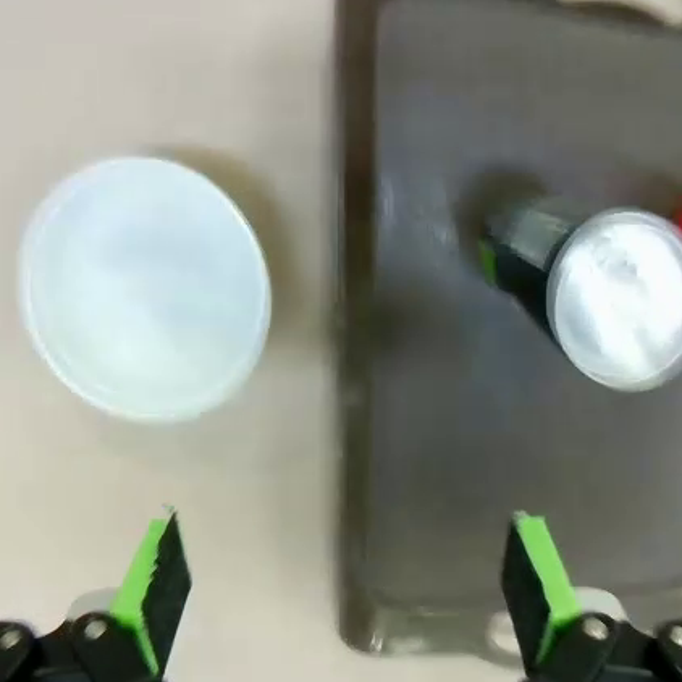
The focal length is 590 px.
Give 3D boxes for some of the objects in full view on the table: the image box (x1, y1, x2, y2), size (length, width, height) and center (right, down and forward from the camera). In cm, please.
white bowl: [19, 157, 272, 422], [12.3, 10.7, 4.5], [-9.2, -2.6, 26.4] cm

